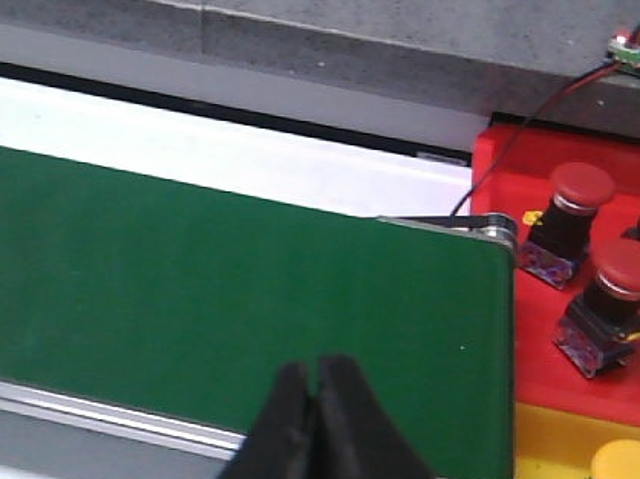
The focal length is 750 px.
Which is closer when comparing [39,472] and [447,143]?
[39,472]

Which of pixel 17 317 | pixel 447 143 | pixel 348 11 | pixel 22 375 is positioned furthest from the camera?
pixel 447 143

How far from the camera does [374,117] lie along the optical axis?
0.581 m

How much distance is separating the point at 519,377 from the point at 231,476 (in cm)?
37.7

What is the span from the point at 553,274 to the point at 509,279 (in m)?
0.100

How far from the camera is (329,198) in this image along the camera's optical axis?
1.764ft

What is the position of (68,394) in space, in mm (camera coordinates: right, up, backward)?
(-106, -65, -320)

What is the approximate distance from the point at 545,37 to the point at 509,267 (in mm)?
226

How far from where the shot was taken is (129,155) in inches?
21.84

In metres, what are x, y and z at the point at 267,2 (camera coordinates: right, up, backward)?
(-0.039, 0.174, -0.548)

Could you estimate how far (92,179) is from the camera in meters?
0.424

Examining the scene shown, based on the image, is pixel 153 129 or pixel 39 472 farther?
pixel 153 129

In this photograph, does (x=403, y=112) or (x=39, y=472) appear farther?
(x=403, y=112)

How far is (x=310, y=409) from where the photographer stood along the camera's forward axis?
3.79 inches

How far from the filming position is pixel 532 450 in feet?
1.297

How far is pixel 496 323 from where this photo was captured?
1.218 feet

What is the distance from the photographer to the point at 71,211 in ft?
1.323

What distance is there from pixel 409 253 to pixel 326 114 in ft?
0.719

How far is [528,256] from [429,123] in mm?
141

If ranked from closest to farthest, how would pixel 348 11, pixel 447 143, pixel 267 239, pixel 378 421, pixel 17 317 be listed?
pixel 378 421 → pixel 17 317 → pixel 267 239 → pixel 348 11 → pixel 447 143

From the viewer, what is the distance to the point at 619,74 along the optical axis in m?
0.512

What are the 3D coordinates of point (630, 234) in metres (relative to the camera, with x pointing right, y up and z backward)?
(0.191, 0.003, -0.471)

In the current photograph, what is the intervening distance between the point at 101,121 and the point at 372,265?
0.292 meters
